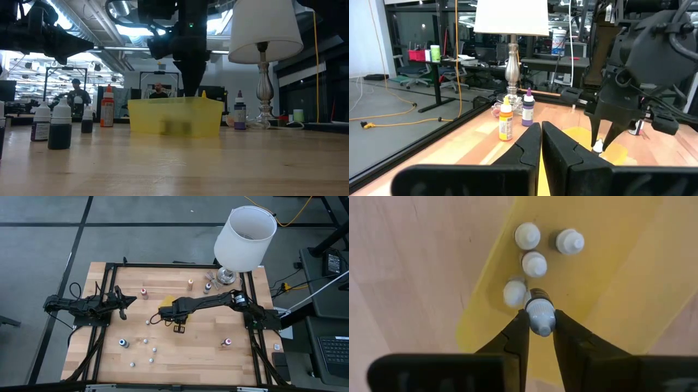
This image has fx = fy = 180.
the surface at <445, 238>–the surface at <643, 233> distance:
6.9 inches
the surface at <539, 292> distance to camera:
4.6 inches
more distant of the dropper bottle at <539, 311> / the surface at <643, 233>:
the surface at <643, 233>
